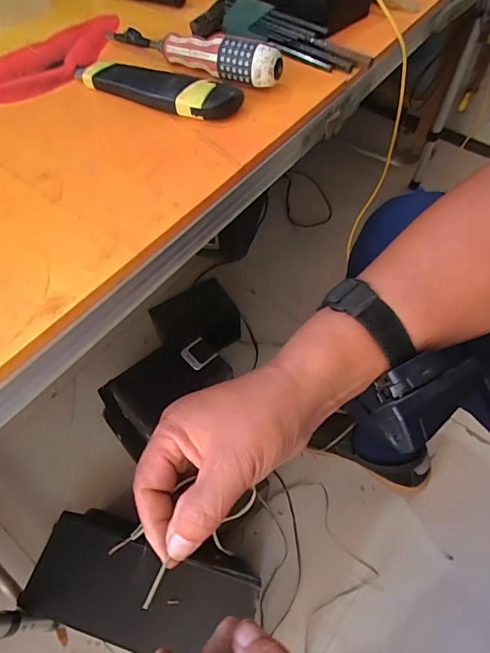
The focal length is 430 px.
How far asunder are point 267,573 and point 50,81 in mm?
638

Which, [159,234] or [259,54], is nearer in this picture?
[159,234]

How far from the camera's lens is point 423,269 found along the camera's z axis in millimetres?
274

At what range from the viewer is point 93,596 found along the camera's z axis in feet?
1.73

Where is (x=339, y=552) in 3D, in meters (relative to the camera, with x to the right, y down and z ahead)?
(0.139, 0.332, 0.632)

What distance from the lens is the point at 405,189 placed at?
1067mm

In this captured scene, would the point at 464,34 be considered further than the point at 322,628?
Yes

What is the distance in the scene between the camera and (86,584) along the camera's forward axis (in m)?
0.53

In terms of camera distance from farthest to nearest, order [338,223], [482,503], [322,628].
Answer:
[338,223], [482,503], [322,628]

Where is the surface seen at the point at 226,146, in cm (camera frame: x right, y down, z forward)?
(-1.4, -14.1, 33.6)

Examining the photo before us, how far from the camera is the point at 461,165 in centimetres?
112.0

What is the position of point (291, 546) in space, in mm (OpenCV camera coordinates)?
(67, 317, 621)

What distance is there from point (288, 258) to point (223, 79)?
0.71 m

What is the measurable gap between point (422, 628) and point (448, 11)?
0.80 m

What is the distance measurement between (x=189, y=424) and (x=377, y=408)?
0.12 meters

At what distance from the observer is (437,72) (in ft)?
2.56

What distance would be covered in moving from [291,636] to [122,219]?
2.059 feet

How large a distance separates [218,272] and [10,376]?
84.2 centimetres

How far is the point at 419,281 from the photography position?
0.883 ft

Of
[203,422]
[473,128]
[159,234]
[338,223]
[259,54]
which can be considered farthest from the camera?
[473,128]

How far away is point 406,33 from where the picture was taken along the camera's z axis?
44.5 cm

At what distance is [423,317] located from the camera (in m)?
0.27

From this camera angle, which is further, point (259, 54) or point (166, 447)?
point (259, 54)
